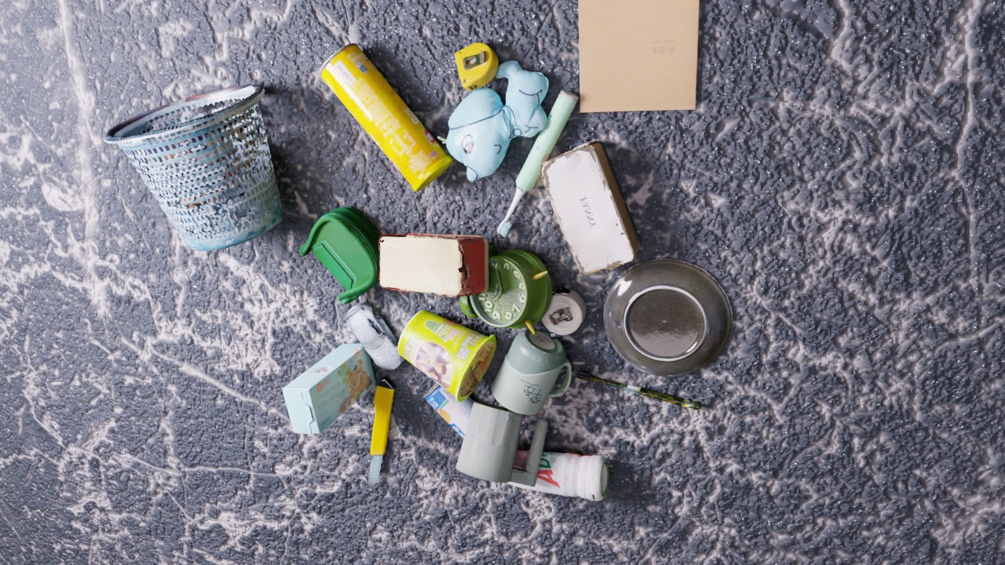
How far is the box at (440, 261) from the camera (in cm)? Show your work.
Opposite edges: (378, 263), (488, 267)
True span ≈ 15.6 cm
Span in the image = √((488 - 378)² + (267 - 263)²) = 110 px
Focal length ≈ 720 px
Distance = focal length · true span / span in the image = 720 · 15.6 / 110 = 102.1 cm
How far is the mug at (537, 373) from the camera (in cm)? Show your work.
Opposite edges: (554, 338), (517, 413)
True span ≈ 12.5 cm
Span in the image = √((554 - 517)² + (413 - 338)²) = 84 px
Distance = focal length · true span / span in the image = 720 · 12.5 / 84 = 107.1 cm
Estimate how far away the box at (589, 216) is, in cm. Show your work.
Opposite edges: (568, 151), (612, 268)
True span ≈ 17.0 cm
Span in the image = √((612 - 568)² + (268 - 151)²) = 125 px
Distance = focal length · true span / span in the image = 720 · 17.0 / 125 = 97.9 cm
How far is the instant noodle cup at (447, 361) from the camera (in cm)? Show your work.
Opposite edges: (408, 323), (484, 374)
True span ≈ 13.9 cm
Span in the image = √((484 - 408)² + (374 - 323)²) = 92 px
Distance = focal length · true span / span in the image = 720 · 13.9 / 92 = 108.8 cm
